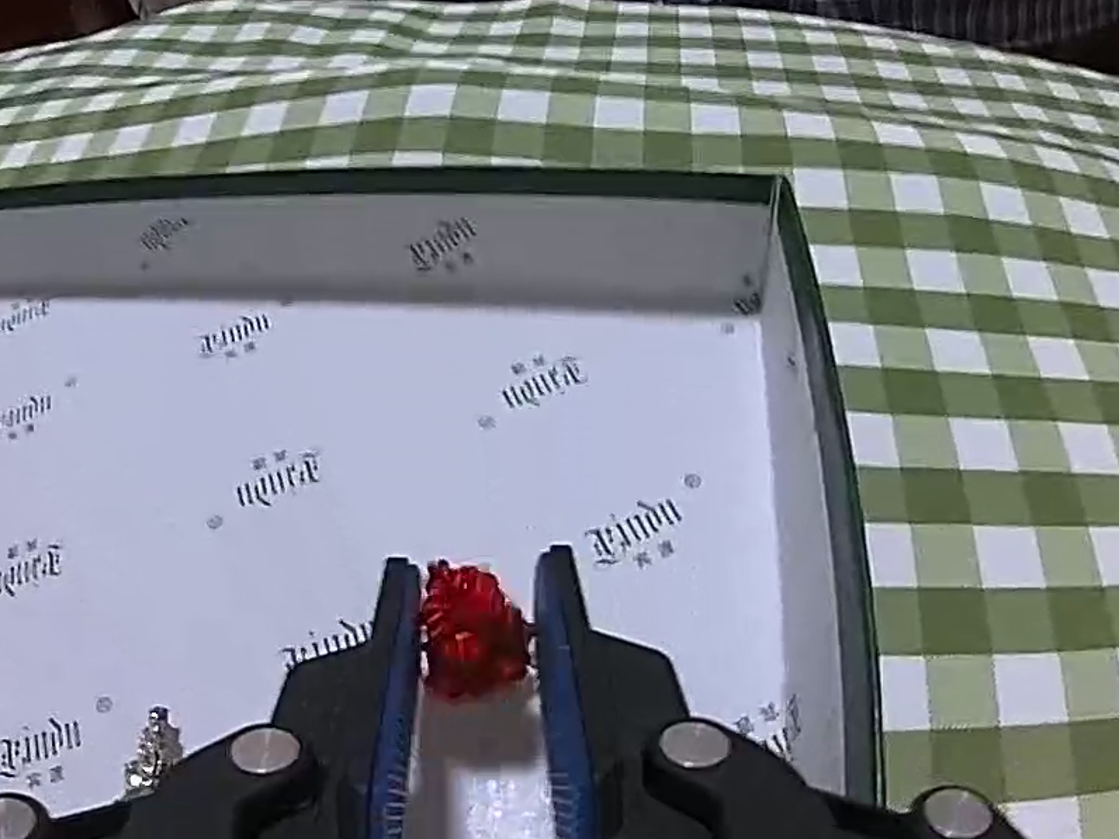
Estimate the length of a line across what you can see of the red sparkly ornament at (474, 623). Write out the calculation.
Real span ≈ 2.0 cm
Endpoints: (471, 563), (479, 697)
Span in pixels = √((479 − 471)² + (697 − 563)²) = 134 px
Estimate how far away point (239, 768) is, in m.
0.071
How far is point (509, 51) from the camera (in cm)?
35.6
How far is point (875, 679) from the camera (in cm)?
9.7
